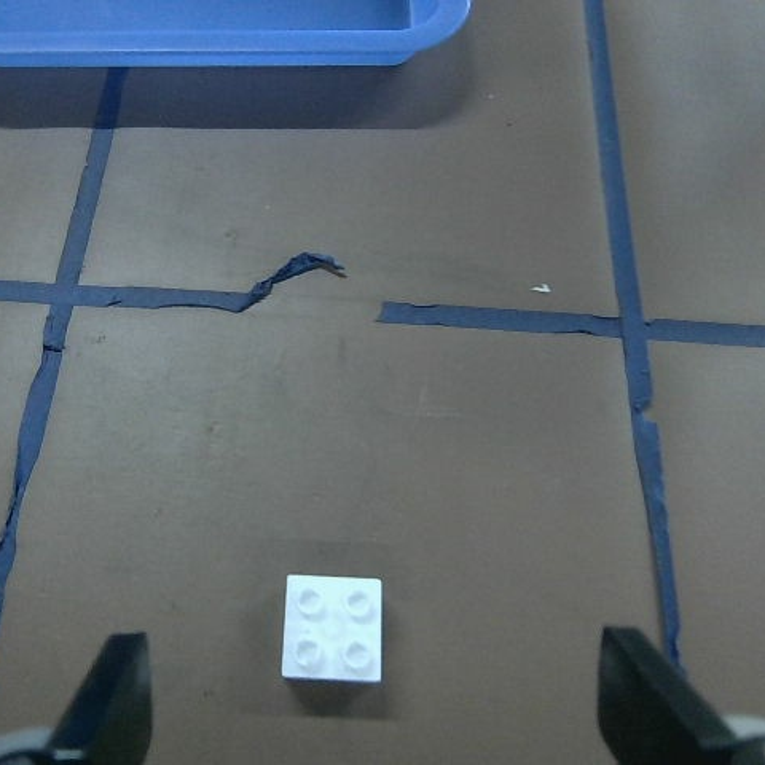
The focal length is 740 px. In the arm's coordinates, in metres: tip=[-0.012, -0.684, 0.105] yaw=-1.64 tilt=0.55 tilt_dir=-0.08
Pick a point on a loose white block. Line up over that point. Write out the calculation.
Loose white block: pixel (333, 627)
Spot straight below the gripper: (355, 681)
Error right in the picture ≈ -0.007 m
Error up in the picture ≈ 0.017 m
Picture right, in the arm's axes = (cos(yaw), sin(yaw)) = (cos(-1.64), sin(-1.64)) = (-0.069, -0.998)
Picture up, in the arm's axes = (-sin(yaw), cos(yaw)) = (0.998, -0.069)
Move = error right · picture right + error up · picture up = -0.007 · (-0.069, -0.998) + 0.017 · (0.998, -0.069) = (0.017, 0.006) m
Goal = tip + move = (-0.012, -0.684) + (0.017, 0.006) = (0.005, -0.678) m
Distance to move = √(0.017² + 0.006²) = 0.018 m
Lined up already (within 0.02 m)? 0.018 < 0.02, so yes
